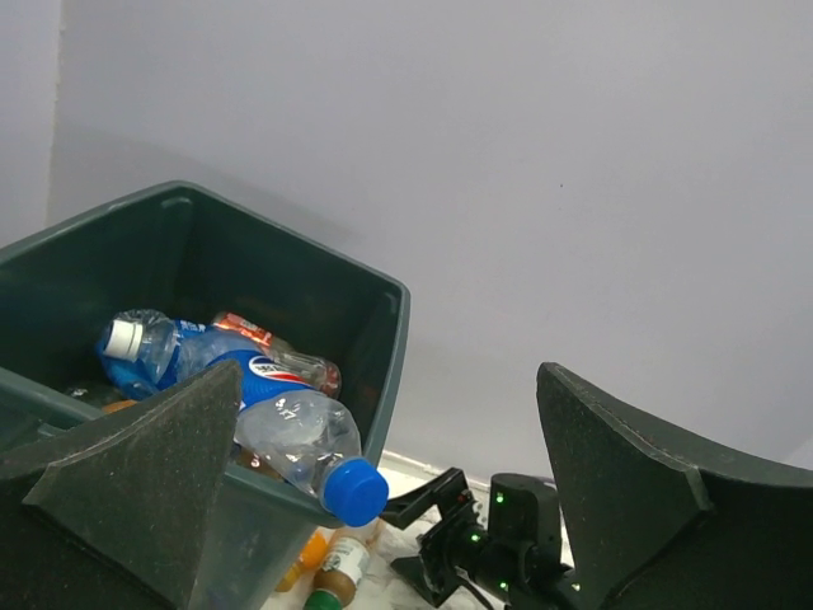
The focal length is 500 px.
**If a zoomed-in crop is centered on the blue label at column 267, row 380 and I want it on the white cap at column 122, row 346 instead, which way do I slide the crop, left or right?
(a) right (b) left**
(b)

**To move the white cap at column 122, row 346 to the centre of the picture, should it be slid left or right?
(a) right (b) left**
(a)

